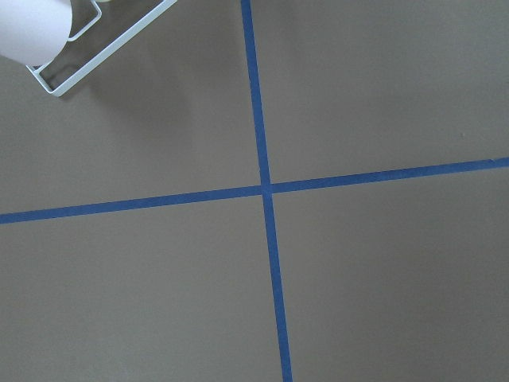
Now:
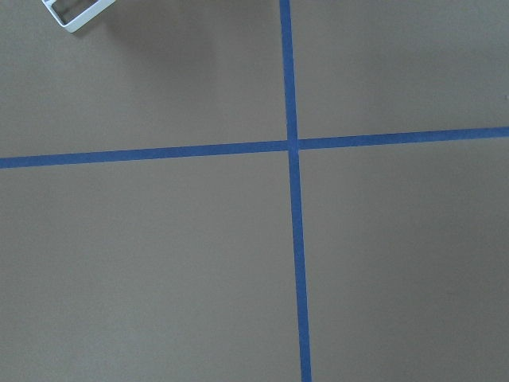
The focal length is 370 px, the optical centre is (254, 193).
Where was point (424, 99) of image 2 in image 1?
[385, 141]
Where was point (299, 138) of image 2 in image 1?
[272, 182]
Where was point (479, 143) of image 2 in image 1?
[439, 179]
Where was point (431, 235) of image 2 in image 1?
[399, 266]
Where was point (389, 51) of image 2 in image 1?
[350, 99]
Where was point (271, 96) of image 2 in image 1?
[244, 146]
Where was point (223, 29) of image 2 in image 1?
[197, 86]
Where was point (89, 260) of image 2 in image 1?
[84, 304]
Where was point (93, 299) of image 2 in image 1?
[89, 340]
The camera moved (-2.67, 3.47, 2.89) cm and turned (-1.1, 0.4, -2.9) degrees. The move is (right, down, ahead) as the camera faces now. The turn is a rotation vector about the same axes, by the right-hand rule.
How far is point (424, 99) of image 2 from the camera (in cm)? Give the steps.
Match in image 1: (385, 141)
Lens distortion: small
Corrected for the turn = (385, 141) rotated by (1.1, -0.4, 2.9) degrees = (385, 141)
Disparity in y = 141 - 99 = 42 px
Pixels from centre = 141 - 193 = -52 px
Depth = (focal length * move down - pixels from centre * move ahead) / disparity = (370 * 3.47 - (-52) * 2.89) / 42 = (1283.9 - (-150.28)) / 42 = 1434.18 / 42 = 34.1 cm
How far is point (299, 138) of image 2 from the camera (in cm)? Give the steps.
Match in image 1: (272, 182)
Lens distortion: small
Corrected for the turn = (272, 182) rotated by (1.1, -0.4, 2.9) degrees = (270, 176)
Disparity in y = 176 - 138 = 38 px
Pixels from centre = 176 - 193 = -17 px
Depth = (focal length * move down - pixels from centre * move ahead) / disparity = (370 * 3.47 - (-17) * 2.89) / 38 = (1283.9 - (-49.13)) / 38 = 1333.03 / 38 = 35.1 cm
